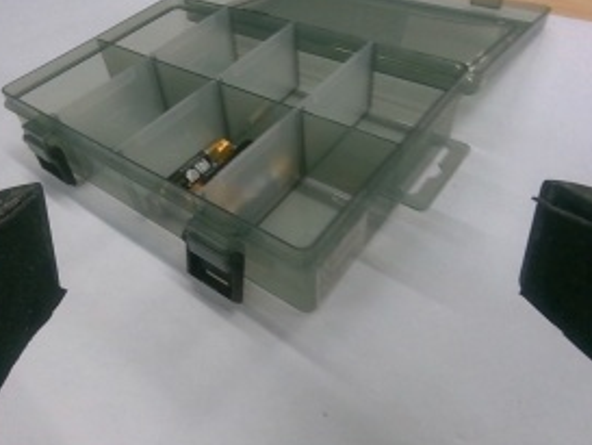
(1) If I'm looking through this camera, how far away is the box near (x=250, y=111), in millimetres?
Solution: 223
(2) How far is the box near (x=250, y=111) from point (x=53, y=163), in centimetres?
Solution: 10.4
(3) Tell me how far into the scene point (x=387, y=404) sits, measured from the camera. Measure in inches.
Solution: 6.3
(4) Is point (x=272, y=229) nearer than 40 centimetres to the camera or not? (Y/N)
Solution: Y
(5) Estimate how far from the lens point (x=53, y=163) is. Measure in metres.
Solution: 0.228
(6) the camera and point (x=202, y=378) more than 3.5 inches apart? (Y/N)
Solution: Y
